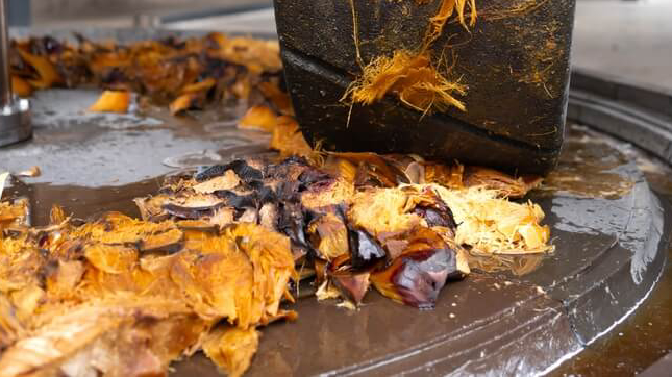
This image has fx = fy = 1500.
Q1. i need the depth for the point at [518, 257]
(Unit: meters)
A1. Approx. 2.28 m

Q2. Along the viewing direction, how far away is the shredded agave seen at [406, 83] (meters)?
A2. Approx. 2.35 m

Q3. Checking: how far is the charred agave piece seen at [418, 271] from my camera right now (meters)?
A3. Approx. 2.14 m

